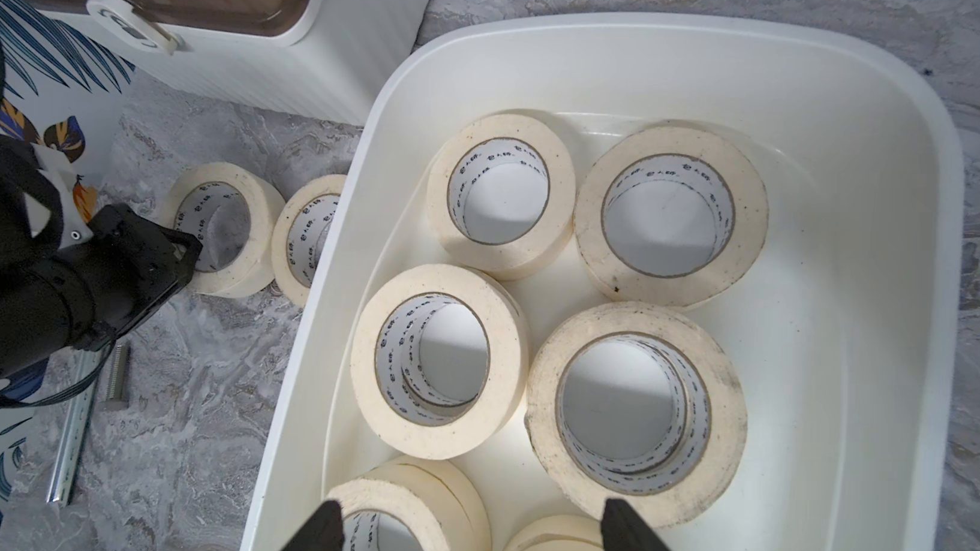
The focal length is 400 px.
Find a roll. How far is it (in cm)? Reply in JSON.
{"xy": [508, 249], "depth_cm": 29.9}
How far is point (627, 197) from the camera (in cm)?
31.7
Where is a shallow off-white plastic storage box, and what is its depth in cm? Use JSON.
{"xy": [808, 549], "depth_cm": 22.8}
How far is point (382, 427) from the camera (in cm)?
26.7
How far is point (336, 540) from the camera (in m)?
0.09
